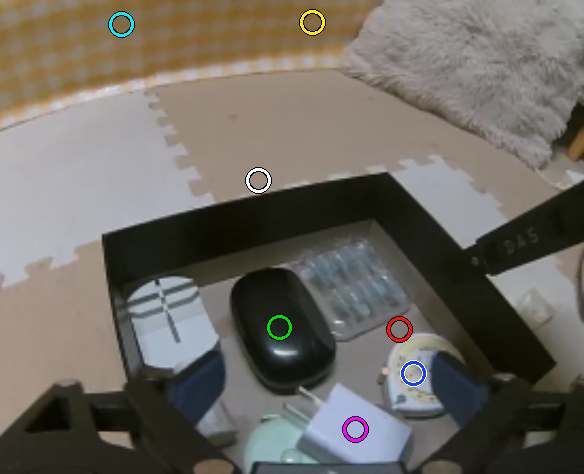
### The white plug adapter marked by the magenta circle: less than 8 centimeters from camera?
No

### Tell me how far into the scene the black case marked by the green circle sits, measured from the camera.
Roughly 21.3 centimeters

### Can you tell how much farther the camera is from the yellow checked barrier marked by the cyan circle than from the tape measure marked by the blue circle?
Roughly 19.1 centimeters

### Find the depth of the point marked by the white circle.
Roughly 36.3 centimeters

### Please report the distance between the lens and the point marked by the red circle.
Roughly 25.5 centimeters

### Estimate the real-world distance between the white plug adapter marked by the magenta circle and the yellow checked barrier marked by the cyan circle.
Roughly 50.0 centimeters

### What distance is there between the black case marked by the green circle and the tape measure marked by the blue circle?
Roughly 8.5 centimeters

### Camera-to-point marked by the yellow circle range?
Roughly 53.8 centimeters

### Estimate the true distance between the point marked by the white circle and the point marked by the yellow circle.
Roughly 33.6 centimeters

